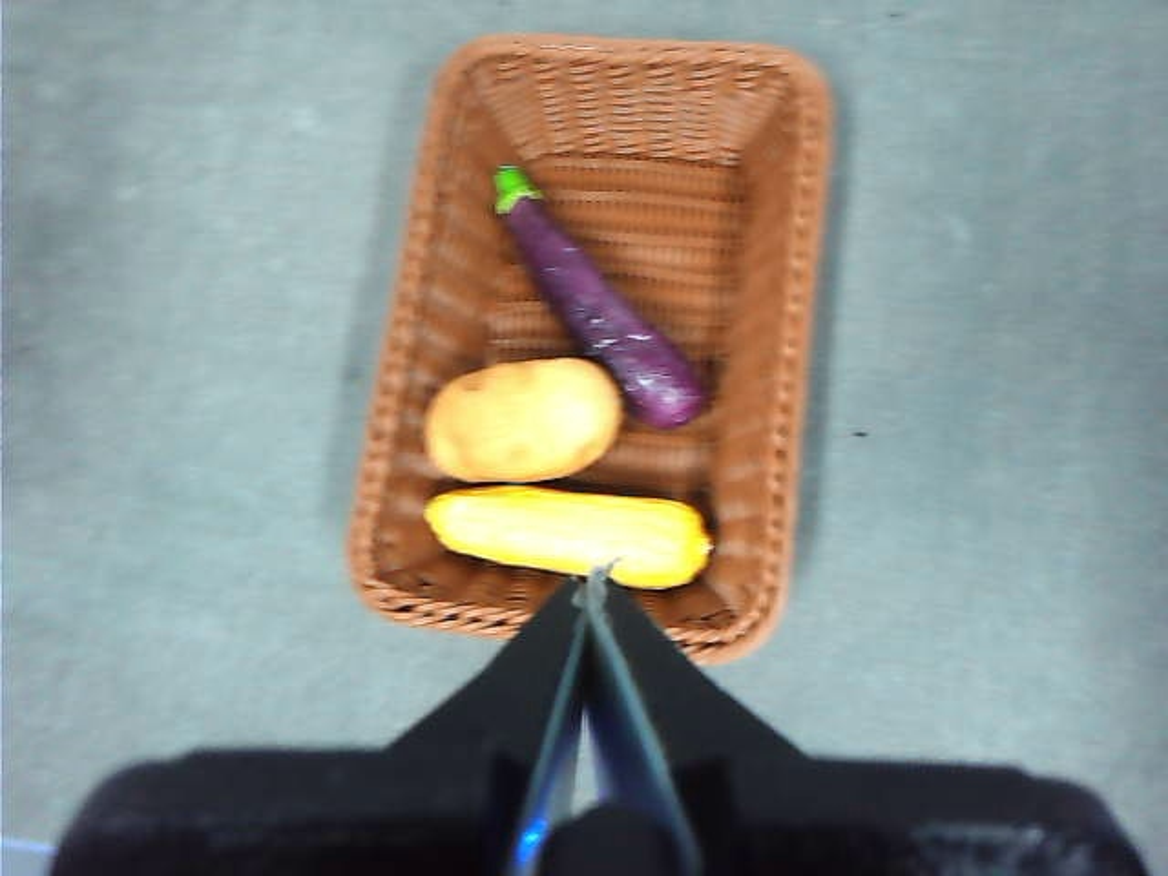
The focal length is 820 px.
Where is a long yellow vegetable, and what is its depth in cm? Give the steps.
Position in the image: (568, 533)
Opposite edges: (426, 521), (711, 550)
Apparent size = √((711 − 426)² + (550 − 521)²) = 286 px
Actual size ≈ 13.6 cm
Depth = focal length × actual size / apparent size = 820 × 13.6 / 286 = 39.0 cm
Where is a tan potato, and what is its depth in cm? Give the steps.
Position in the image: (524, 420)
Opposite edges: (423, 432), (621, 412)
Apparent size = √((621 − 423)² + (432 − 412)²) = 199 px
Actual size ≈ 9.3 cm
Depth = focal length × actual size / apparent size = 820 × 9.3 / 199 = 38.3 cm
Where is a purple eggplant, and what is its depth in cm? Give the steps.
Position in the image: (594, 311)
Opposite edges: (560, 322), (608, 283)
Apparent size = √((608 − 560)² + (322 − 283)²) = 62 px
Actual size ≈ 3.0 cm
Depth = focal length × actual size / apparent size = 820 × 3.0 / 62 = 39.7 cm
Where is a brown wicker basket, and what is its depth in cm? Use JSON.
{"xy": [550, 110], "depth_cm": 43.6}
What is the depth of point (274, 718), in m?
0.42
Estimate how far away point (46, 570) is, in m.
0.44
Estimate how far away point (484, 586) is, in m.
0.38
